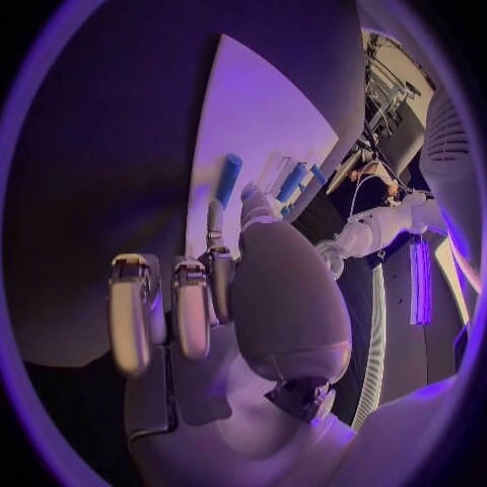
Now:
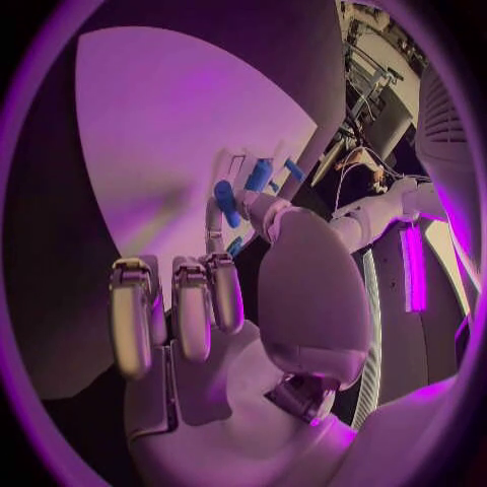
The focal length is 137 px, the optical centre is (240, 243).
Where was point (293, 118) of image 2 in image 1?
[322, 131]
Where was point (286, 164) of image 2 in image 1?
[312, 170]
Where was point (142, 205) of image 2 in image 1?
[217, 179]
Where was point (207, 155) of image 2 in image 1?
[265, 152]
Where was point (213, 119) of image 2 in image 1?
[275, 127]
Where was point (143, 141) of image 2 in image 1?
[235, 130]
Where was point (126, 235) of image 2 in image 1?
[197, 201]
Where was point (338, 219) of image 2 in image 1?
[353, 224]
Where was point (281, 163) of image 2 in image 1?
[309, 168]
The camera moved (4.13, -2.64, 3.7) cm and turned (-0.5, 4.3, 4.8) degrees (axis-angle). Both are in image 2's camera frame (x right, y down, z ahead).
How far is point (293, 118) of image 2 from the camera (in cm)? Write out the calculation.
In image 1: (322, 131)
Lens distortion: too large to triangulate
Estimated depth: about 16.6 cm
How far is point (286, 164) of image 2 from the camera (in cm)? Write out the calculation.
In image 1: (312, 170)
Lens distortion: too large to triangulate
Estimated depth: about 24.2 cm
